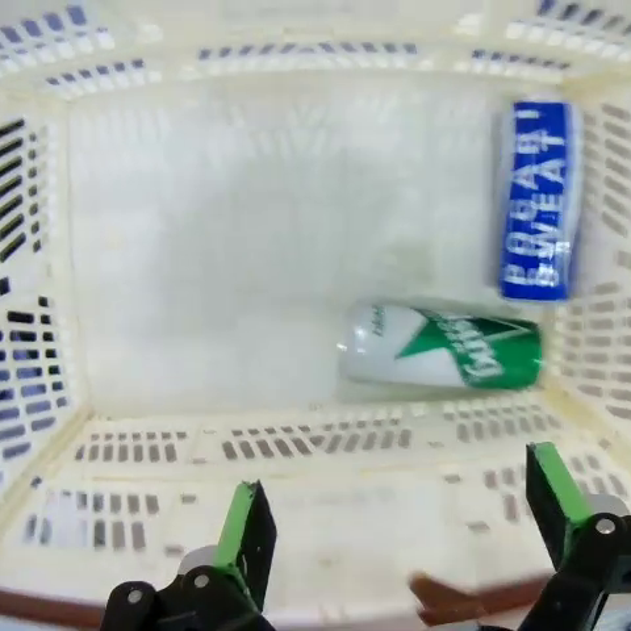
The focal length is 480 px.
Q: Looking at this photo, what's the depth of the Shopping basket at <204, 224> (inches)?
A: 11.7
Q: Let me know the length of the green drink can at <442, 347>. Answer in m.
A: 0.131
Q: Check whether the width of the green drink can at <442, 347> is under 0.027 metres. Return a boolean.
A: false
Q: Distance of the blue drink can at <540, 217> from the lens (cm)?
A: 27.9
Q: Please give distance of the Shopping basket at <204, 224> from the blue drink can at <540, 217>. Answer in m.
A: 0.217
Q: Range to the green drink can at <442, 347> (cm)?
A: 29.7
